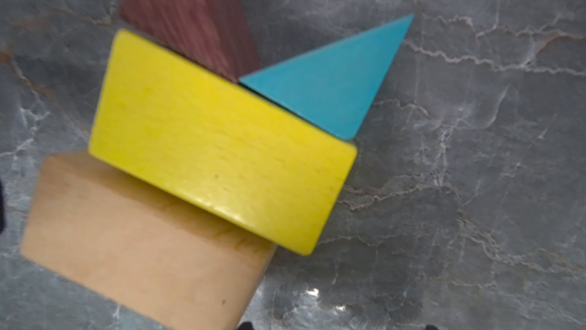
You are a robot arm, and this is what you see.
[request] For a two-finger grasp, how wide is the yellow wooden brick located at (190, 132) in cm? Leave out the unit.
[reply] 2.9
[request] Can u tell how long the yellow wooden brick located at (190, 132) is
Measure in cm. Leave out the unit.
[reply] 5.9
